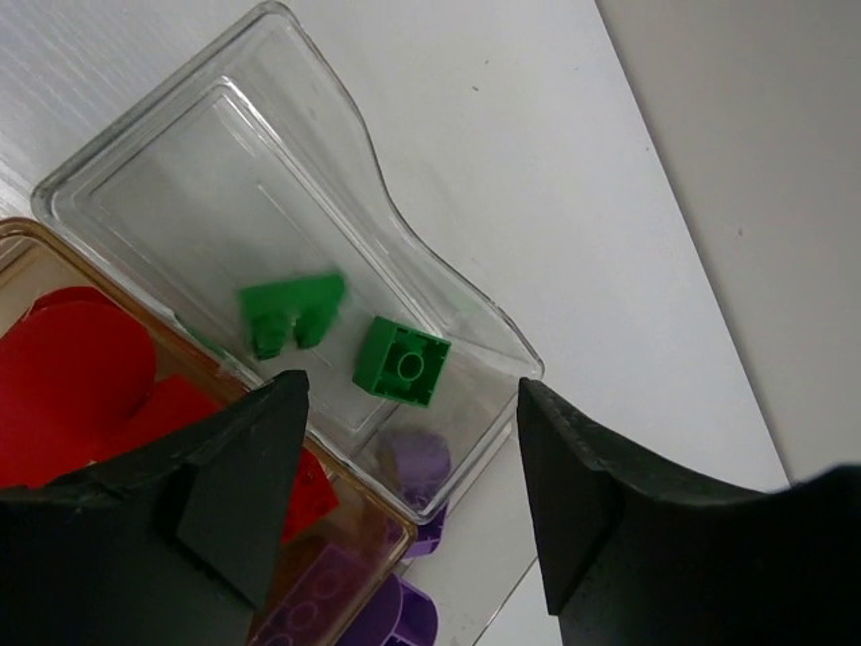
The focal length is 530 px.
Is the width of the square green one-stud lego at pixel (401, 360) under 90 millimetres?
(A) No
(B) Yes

(B) Yes

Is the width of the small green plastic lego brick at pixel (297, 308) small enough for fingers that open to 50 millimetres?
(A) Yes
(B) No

(A) Yes

